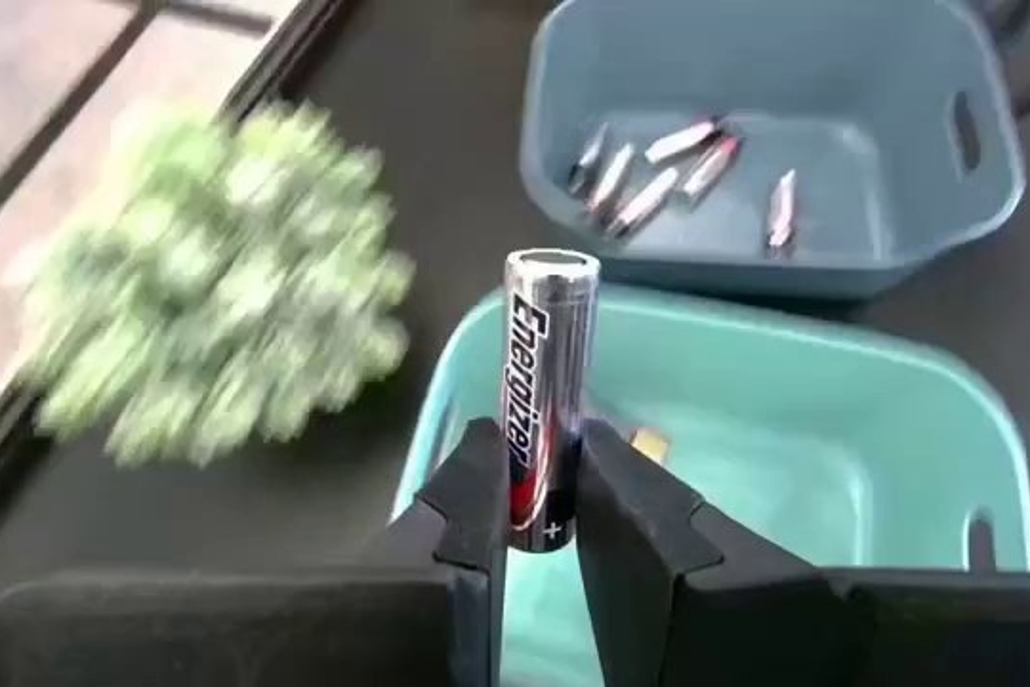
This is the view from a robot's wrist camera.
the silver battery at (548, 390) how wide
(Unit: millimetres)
12 mm
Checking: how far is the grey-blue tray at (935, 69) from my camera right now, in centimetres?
30.9 cm
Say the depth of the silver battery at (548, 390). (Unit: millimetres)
94 mm
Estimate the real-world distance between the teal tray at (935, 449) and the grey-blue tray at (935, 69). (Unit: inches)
7.7 in
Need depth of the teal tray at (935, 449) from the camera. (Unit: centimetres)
25.0 cm
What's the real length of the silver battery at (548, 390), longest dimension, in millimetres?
48 mm
